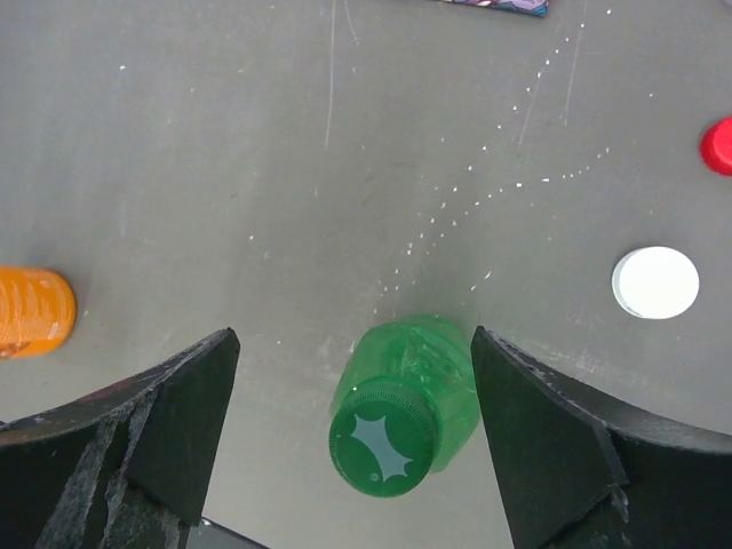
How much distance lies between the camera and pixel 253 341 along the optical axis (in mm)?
299

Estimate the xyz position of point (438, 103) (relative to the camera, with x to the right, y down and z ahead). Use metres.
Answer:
(0.046, -0.110, 0.280)

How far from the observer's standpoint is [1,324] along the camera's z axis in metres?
0.275

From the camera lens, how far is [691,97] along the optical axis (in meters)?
0.250

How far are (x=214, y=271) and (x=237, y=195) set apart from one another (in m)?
0.055

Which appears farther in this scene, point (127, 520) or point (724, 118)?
point (724, 118)

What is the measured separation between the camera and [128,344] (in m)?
0.320

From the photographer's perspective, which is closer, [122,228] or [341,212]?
[341,212]

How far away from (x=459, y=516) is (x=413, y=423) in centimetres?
18.7

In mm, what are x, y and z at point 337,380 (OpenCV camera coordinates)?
(-18, 65, 286)

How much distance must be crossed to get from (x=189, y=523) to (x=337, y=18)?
0.301m

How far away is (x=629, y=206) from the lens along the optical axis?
0.836ft

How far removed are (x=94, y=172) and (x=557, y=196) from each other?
0.326m

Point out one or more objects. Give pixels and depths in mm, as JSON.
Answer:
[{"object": "white cap", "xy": [654, 283], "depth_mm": 242}, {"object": "green cap", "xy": [383, 436], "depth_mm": 117}, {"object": "red cap", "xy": [721, 145], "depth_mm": 237}]

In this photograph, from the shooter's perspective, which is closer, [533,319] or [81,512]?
[81,512]

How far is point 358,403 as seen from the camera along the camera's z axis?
0.122m

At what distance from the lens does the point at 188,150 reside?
31.7 cm

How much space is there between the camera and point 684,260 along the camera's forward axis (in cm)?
23.9
